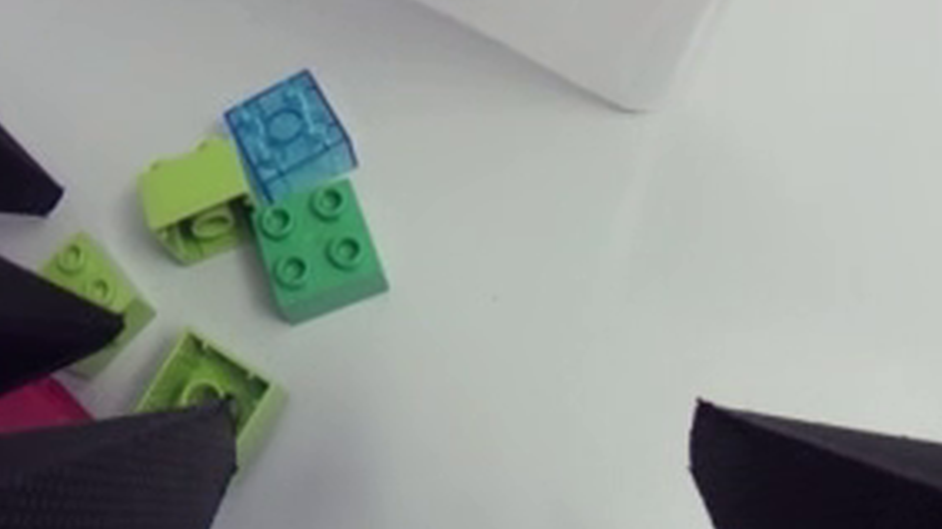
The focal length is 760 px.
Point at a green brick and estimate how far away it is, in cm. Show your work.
Pixel: (321, 261)
Endpoints: (296, 195), (337, 307)
Size in the image = √((337 − 296)² + (307 − 195)²) = 119 px
True size ≈ 3.5 cm
Distance = focal length × true size / size in the image = 760 × 3.5 / 119 = 22.4 cm
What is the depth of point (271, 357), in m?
0.220
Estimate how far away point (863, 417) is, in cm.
21.1
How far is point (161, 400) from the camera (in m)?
0.198
